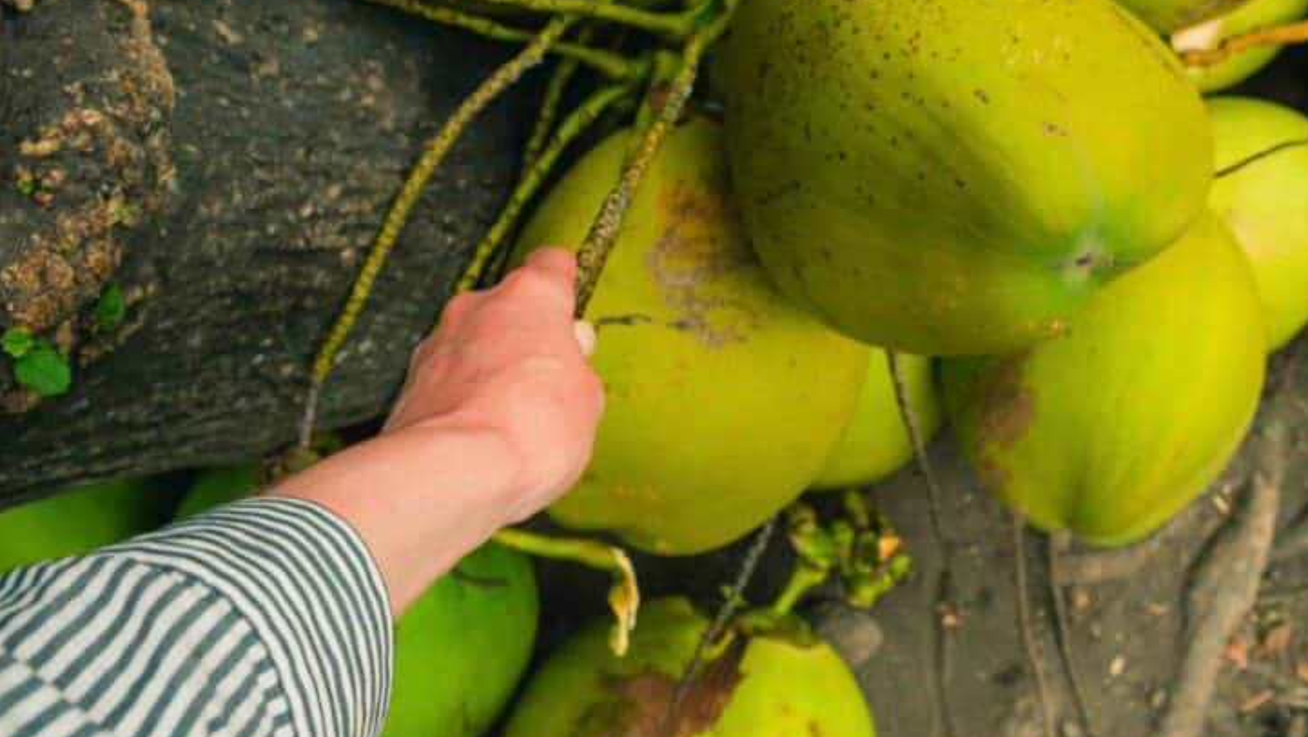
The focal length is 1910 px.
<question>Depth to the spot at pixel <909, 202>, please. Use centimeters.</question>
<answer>approx. 85.3 centimeters</answer>
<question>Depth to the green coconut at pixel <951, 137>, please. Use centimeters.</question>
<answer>approx. 84.1 centimeters</answer>
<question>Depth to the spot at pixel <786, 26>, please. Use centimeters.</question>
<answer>approx. 90.7 centimeters</answer>
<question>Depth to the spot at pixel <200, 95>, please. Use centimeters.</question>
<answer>approx. 87.8 centimeters</answer>
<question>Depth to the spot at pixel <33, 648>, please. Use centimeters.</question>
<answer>approx. 60.4 centimeters</answer>
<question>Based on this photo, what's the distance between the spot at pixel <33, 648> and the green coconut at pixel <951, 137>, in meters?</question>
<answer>approx. 0.438 meters</answer>
